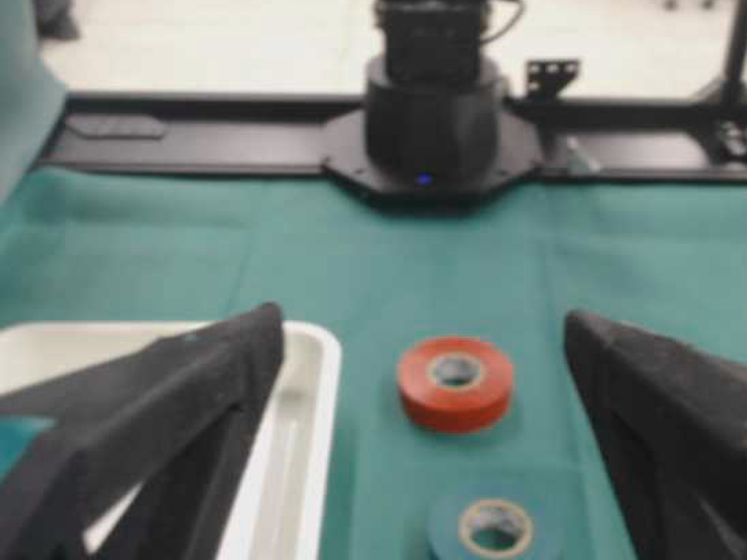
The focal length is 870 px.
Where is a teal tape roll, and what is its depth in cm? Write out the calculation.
Position in the image: (495, 533)
Edges: (428, 532), (560, 532)
Span in the image = 560 - 428 = 132 px
True span: about 7.0 cm
Distance = focal length * true span / span in the image = 870 * 7.0 / 132 = 46.1 cm
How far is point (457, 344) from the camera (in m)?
0.590
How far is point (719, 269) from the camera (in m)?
0.705
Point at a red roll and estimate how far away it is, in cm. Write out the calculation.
Position in the image: (453, 379)
Edges: (398, 384), (511, 384)
Span in the image = 511 - 398 = 113 px
True span: about 7.2 cm
Distance = focal length * true span / span in the image = 870 * 7.2 / 113 = 55.4 cm
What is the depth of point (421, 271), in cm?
69.4
